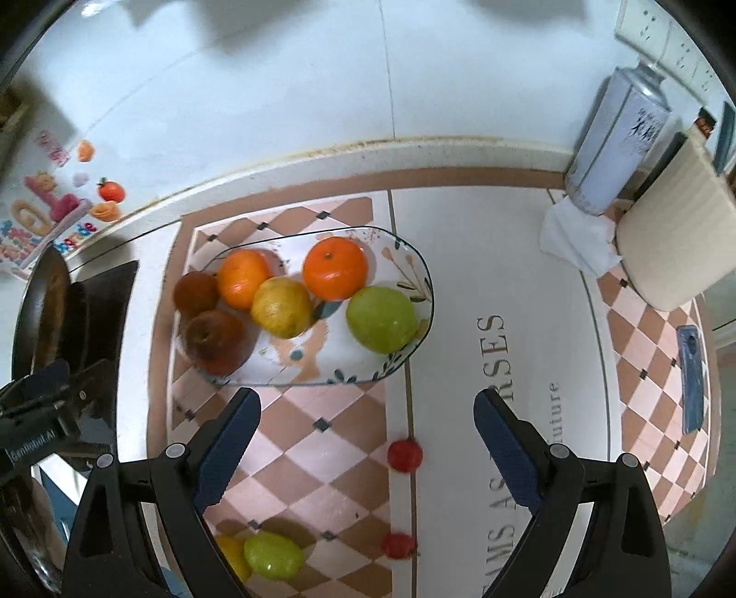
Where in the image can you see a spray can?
(617, 138)

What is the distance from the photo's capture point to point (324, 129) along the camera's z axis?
286mm

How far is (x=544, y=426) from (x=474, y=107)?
357 mm

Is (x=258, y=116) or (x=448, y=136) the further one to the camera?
(x=448, y=136)

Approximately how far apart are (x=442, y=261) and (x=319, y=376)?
0.172 meters

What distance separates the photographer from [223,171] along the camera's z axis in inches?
12.73

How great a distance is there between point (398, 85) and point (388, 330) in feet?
0.841

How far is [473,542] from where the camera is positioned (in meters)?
0.195

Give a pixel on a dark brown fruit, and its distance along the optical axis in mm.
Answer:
(196, 293), 253 mm

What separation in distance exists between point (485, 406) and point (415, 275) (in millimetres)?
186

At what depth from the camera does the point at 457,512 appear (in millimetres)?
210

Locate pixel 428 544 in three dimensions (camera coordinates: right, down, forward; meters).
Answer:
(0.059, 0.223, 0.202)

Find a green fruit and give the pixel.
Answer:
[273,554]

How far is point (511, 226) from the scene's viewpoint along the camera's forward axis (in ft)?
0.982

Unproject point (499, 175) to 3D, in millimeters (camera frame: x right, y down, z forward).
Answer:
(182, -189, 326)

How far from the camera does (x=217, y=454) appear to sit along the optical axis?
0.071m

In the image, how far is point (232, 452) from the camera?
0.082 m

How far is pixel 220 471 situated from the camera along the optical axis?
0.071m

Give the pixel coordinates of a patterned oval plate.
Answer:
(416, 258)

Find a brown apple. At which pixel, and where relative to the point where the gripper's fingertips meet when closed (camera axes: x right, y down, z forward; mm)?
[214, 342], offset (-138, -10, 100)

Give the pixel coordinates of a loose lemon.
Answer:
[232,554]

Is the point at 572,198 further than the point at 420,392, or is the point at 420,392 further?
the point at 572,198

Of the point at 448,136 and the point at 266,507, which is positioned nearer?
the point at 266,507
